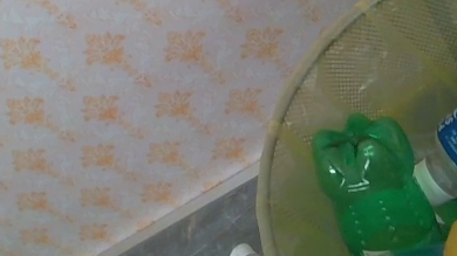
**Question:** If the two vertical halves of the frame changed places, would the part of the bin near <304, 96> be found to the left of the centre line?
A) no
B) yes
**Answer:** B

**Question:** Would panning the wrist camera slightly right bring the bin near <304, 96> nearer the image centre?
A) yes
B) no
**Answer:** A

